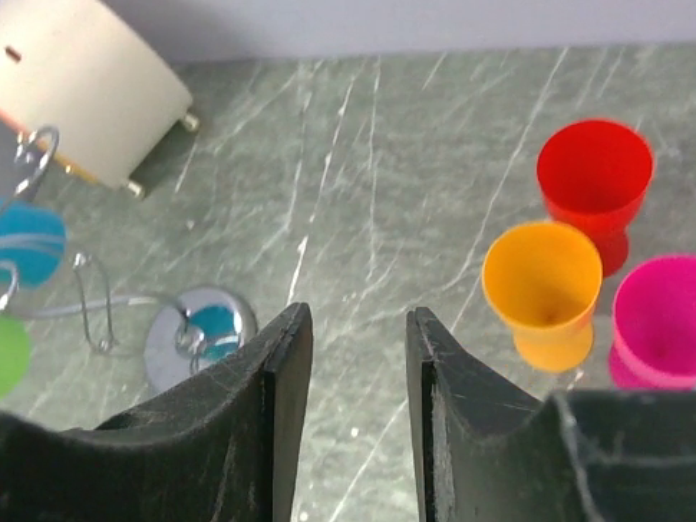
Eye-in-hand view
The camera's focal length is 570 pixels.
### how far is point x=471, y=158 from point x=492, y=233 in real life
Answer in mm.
99 millimeters

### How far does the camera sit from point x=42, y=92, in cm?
63.4 centimeters

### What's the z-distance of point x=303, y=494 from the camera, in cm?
57.4 centimeters

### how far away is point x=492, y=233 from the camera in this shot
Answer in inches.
23.6 inches

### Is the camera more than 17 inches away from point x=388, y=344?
yes

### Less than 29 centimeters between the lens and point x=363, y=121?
no

